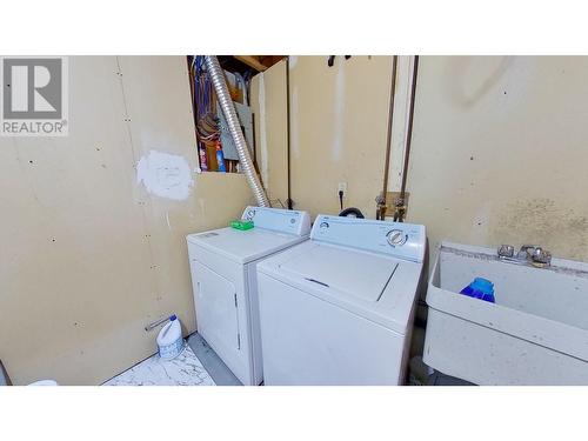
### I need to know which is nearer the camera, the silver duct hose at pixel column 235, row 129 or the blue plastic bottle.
The blue plastic bottle.

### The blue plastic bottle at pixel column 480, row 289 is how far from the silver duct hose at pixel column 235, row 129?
About 5.5 ft.

